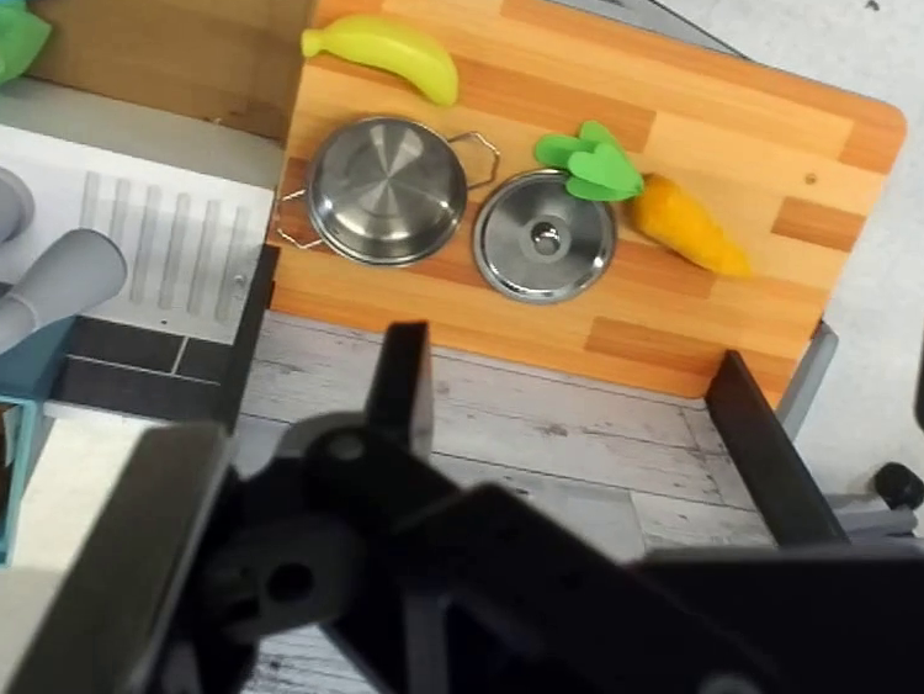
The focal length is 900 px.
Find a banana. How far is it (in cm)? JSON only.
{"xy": [364, 38], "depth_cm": 51.2}
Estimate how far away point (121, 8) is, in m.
0.598
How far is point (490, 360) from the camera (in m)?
0.627
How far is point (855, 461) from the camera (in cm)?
137.0
